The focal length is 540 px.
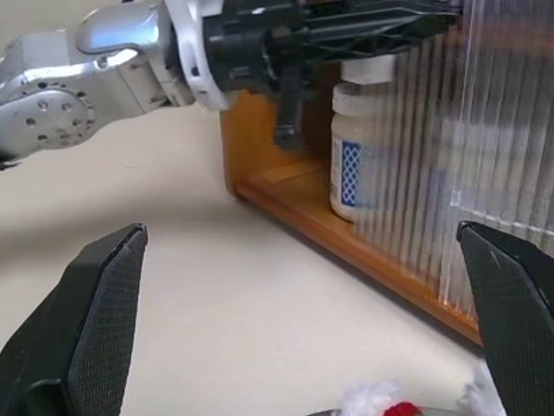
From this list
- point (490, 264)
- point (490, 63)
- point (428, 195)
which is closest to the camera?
point (490, 264)

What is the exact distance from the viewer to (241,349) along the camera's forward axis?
0.308 metres

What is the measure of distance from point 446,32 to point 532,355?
0.696 ft

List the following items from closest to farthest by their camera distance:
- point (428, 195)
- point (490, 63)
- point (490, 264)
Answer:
point (490, 264), point (490, 63), point (428, 195)

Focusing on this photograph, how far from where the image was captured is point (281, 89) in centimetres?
26.6

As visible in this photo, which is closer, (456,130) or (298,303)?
(456,130)

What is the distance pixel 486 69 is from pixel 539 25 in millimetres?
29

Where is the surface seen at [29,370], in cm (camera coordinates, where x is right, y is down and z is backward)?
(-3.1, 2.1, -6.6)

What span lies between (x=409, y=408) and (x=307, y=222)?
214 mm

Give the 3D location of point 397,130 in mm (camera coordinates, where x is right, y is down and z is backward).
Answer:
(68, -44, -311)

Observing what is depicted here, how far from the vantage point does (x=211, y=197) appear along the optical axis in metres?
0.481

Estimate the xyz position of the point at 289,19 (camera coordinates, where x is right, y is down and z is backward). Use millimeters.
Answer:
(5, -87, -250)

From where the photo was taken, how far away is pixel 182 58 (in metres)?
0.264

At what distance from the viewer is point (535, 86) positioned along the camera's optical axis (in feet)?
0.755

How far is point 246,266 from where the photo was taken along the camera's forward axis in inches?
15.17

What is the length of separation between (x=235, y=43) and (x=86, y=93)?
3.37 inches

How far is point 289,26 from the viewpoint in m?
0.252

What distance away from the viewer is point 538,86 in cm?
22.9

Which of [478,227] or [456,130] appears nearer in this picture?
[478,227]

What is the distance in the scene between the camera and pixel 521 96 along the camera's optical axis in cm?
23.6

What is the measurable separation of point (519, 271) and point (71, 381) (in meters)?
0.068

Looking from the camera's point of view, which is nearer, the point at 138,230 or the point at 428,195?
the point at 138,230

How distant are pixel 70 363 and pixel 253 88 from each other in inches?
8.81
